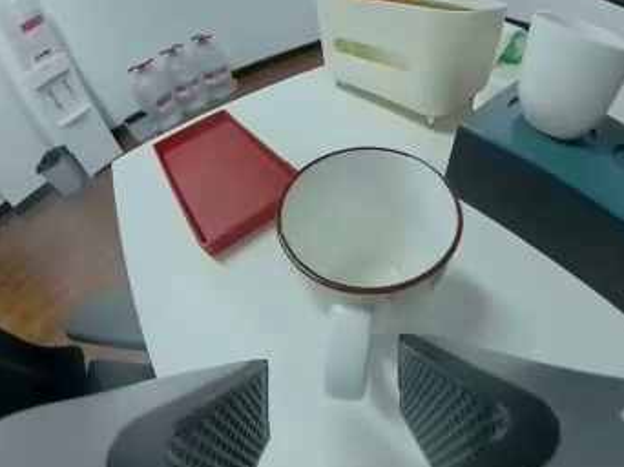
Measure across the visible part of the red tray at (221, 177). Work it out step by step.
Actual span ≈ 11.0 cm
Edge pixels: (179, 203), (275, 153)
Span in pixels = √((275 − 179)² + (203 − 153)²) = 108 px
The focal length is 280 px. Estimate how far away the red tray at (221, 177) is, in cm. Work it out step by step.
Depth = focal length × actual span ÷ span in pixels = 280 × 11.0 ÷ 108 = 28.5 cm
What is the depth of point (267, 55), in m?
2.261
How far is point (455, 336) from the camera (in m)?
0.157
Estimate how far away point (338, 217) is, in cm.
15.1
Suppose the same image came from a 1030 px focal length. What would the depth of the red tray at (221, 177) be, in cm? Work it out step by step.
Depth = focal length × actual span ÷ span in pixels = 1030 × 11.0 ÷ 108 = 104.9 cm
